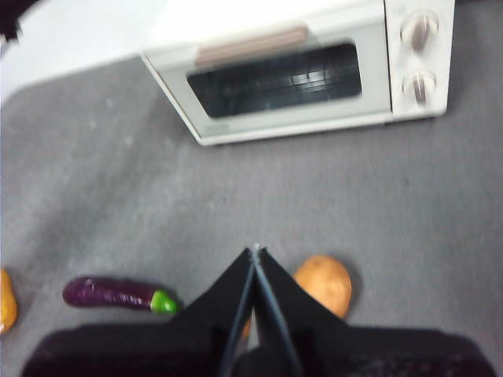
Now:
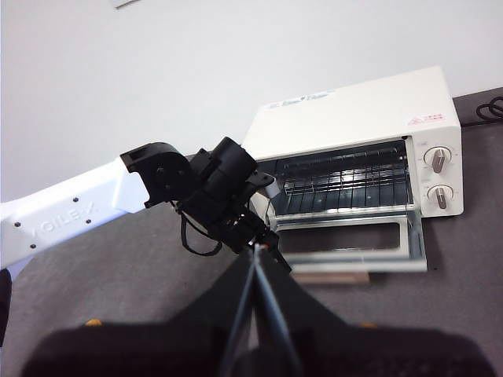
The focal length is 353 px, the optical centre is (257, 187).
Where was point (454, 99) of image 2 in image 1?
out of view
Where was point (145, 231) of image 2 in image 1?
[59, 156]
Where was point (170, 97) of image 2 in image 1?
out of view
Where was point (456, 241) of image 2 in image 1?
[434, 147]
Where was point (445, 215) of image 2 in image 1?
[422, 115]
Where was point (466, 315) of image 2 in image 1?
[444, 240]
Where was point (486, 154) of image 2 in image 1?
[475, 35]
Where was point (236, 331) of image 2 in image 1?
on the gripper
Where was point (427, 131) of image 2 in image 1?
out of view
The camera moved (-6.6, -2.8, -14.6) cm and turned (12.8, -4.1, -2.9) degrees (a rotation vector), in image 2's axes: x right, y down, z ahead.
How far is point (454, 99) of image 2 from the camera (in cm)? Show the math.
Same point in image 1: out of view, so can't triangulate
Depth by eye ≈ 89.2 cm
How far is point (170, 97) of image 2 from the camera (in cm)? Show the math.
Same point in image 1: out of view, so can't triangulate
Depth by eye ≈ 102.9 cm
